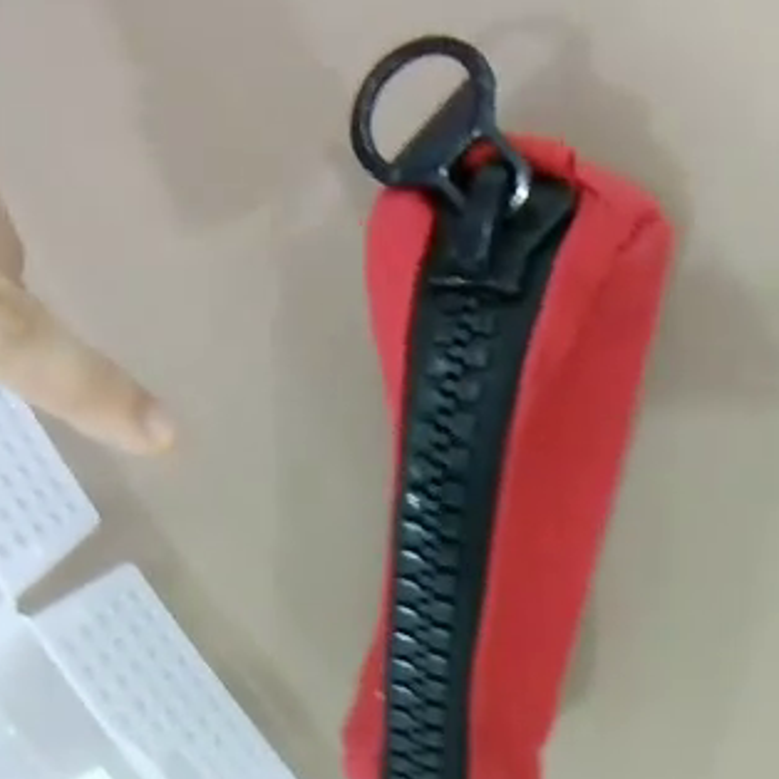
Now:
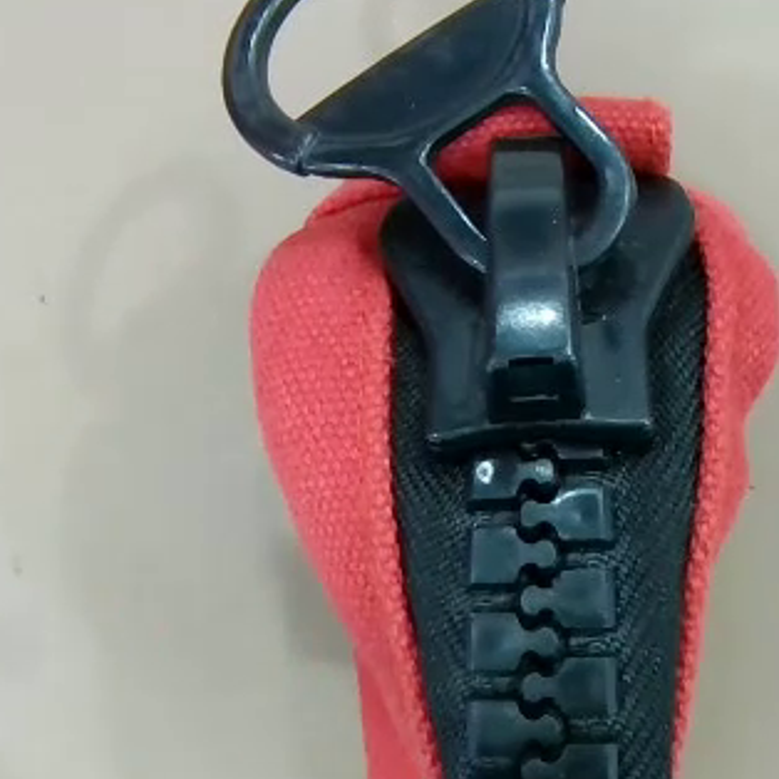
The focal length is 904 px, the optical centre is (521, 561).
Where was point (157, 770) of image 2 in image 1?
[345, 485]
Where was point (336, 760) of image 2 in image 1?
hidden
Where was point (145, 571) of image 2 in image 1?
[363, 348]
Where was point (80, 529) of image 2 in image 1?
[327, 316]
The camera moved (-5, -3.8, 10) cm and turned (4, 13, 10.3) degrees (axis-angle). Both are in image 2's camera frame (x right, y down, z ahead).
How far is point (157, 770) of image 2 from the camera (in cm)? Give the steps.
In image 1: (345, 485)
Lens distortion: too large to triangulate
Depth ~ 20.4 cm
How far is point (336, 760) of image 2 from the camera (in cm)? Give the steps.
In image 1: hidden, so can't triangulate
Depth ~ 20.4 cm
